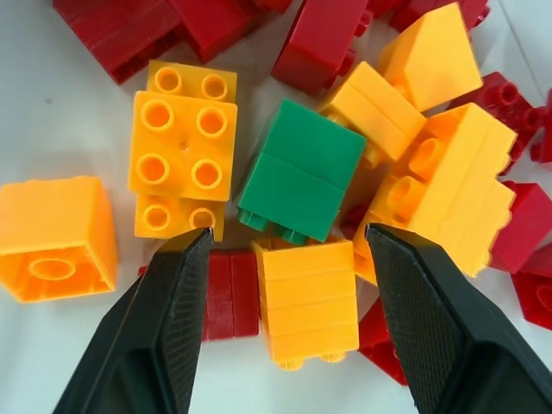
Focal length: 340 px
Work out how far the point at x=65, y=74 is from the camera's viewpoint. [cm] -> ~11.9 centimeters
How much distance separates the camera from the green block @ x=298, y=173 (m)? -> ~0.111 meters
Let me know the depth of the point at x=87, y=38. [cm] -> ~10.2 centimeters
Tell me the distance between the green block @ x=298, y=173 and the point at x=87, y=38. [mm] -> ~77 millimeters
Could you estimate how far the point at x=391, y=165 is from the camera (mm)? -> ~136 millimeters
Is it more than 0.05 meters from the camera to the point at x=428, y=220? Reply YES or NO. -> YES
